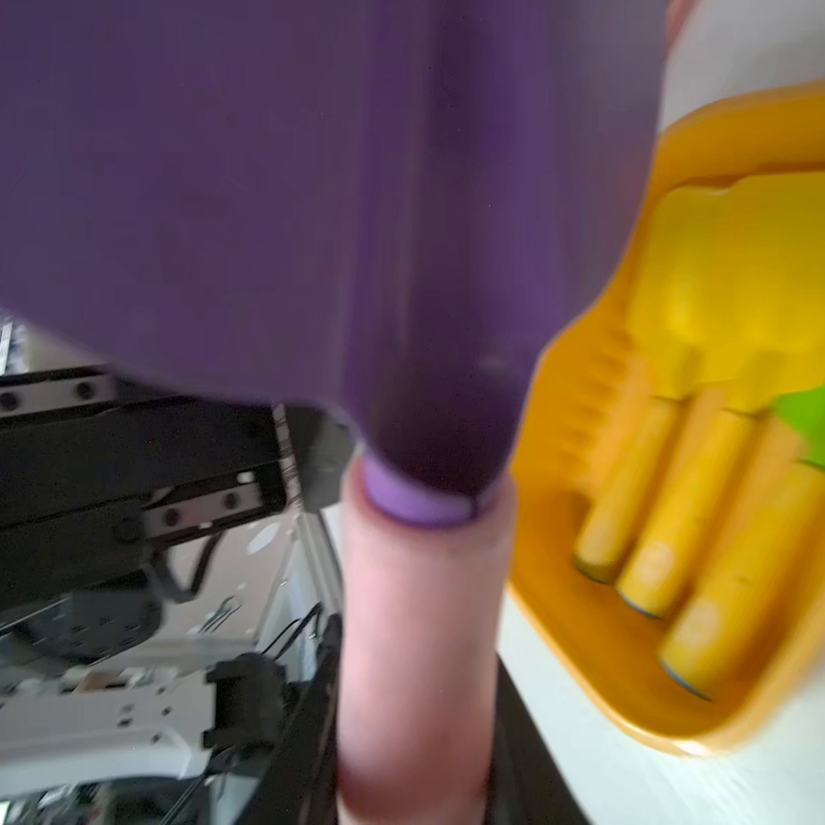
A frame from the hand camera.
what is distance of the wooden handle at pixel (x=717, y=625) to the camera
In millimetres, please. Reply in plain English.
The wooden handle at pixel (x=717, y=625) sits 192 millimetres from the camera.

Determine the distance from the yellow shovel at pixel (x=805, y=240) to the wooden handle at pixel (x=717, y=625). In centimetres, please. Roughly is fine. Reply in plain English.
The distance of the yellow shovel at pixel (x=805, y=240) from the wooden handle at pixel (x=717, y=625) is about 16 centimetres.

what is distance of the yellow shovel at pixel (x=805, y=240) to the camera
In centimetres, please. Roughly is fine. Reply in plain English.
The yellow shovel at pixel (x=805, y=240) is at a depth of 20 centimetres.

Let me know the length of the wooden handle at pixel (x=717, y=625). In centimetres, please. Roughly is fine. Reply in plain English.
The span of the wooden handle at pixel (x=717, y=625) along its longest direction is 10 centimetres.

